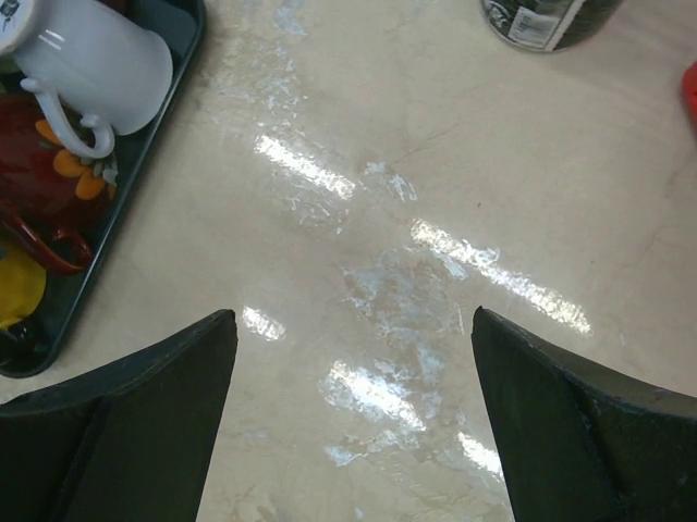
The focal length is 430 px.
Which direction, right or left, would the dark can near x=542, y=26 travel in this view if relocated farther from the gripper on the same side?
Right.

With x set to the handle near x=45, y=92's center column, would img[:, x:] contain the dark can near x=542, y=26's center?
Yes.

